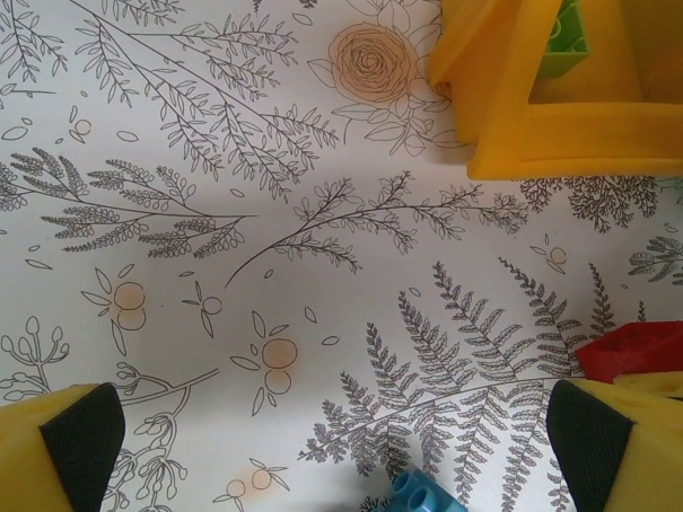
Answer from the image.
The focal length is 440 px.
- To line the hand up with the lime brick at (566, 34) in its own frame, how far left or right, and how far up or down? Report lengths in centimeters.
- Right 10.1 centimeters / up 7.1 centimeters.
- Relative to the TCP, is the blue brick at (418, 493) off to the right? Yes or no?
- Yes.
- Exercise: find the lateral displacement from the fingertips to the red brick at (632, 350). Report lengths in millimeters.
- Right 111 millimeters.
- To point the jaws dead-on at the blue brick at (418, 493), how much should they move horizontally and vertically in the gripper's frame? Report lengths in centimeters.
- Right 2.8 centimeters / down 6.3 centimeters.
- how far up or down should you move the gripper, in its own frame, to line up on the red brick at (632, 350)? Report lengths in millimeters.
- Down 34 millimeters.
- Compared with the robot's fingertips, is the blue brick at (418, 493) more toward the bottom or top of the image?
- Bottom.
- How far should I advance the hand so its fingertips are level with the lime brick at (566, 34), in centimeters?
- Roughly 13.7 centimeters.
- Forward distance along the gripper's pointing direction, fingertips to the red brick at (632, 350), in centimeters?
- Roughly 5.8 centimeters.
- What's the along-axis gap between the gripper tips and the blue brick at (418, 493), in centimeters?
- Roughly 2.3 centimeters.
